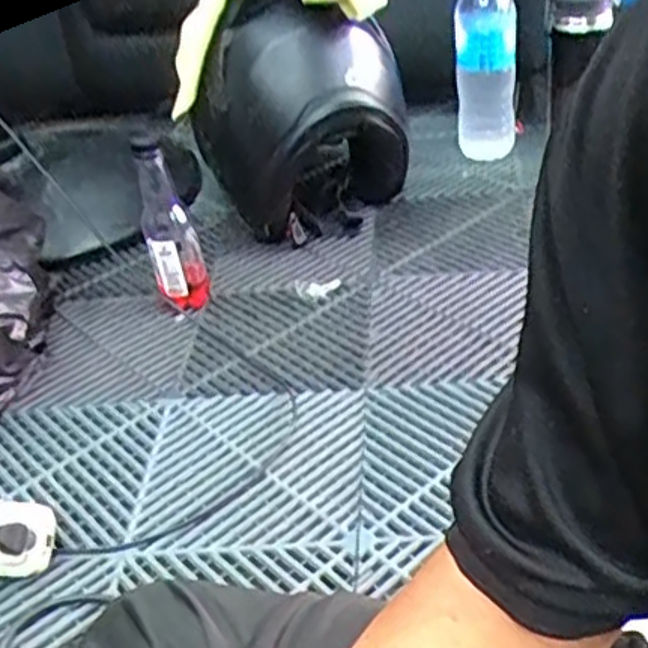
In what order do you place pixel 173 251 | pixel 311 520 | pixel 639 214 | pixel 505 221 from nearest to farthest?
pixel 639 214, pixel 311 520, pixel 173 251, pixel 505 221

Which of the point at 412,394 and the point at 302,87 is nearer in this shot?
the point at 412,394

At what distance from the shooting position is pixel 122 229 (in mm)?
1133

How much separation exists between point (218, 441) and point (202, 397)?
0.222 ft

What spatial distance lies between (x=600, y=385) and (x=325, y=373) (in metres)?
0.605

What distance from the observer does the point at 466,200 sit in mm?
1138

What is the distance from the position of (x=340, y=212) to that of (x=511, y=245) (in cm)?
21.3

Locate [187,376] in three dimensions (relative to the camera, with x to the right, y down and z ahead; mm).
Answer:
(-140, 54, 900)

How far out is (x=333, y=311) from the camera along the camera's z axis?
3.167 ft

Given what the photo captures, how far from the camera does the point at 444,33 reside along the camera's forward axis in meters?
1.355

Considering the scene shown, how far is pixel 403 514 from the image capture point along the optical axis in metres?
0.717

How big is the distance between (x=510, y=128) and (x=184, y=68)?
0.449 meters

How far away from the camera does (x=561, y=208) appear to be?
0.291m

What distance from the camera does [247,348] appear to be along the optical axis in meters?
0.937

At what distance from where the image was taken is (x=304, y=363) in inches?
35.66

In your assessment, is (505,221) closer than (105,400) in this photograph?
No

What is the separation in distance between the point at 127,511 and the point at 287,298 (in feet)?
1.099

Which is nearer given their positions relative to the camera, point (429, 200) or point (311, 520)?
point (311, 520)

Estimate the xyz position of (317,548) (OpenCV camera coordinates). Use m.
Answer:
(-0.005, 0.183, 0.703)

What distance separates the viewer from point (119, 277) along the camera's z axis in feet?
3.527

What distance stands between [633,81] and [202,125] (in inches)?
32.50

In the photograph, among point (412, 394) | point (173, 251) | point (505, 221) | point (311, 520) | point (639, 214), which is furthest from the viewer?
point (505, 221)

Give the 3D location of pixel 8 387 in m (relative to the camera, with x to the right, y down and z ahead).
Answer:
(-0.309, 0.063, 0.874)
